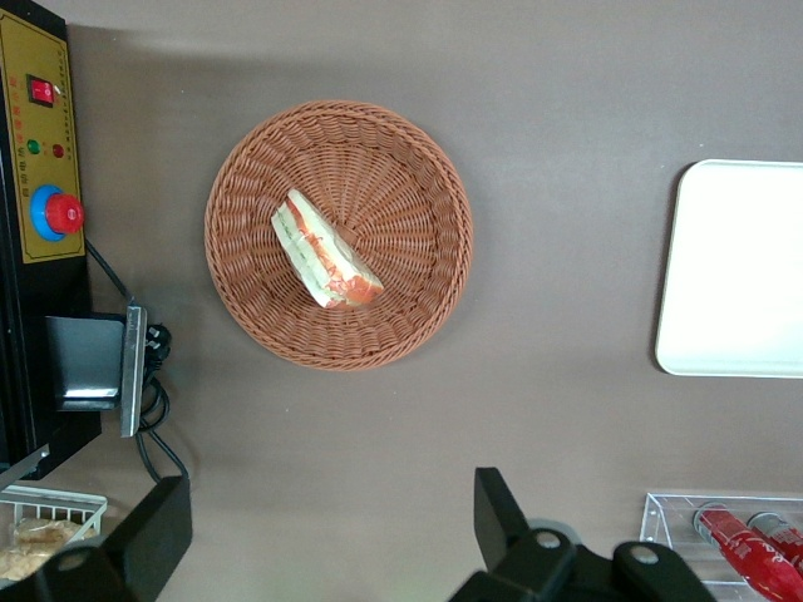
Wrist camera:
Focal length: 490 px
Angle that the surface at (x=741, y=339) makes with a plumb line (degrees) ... 90°
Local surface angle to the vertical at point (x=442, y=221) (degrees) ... 32°
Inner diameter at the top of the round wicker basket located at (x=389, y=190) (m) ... 0.273 meters
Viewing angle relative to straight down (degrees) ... 11°
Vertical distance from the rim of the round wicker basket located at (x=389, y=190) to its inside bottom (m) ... 0.042 meters
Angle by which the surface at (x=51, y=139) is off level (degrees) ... 86°
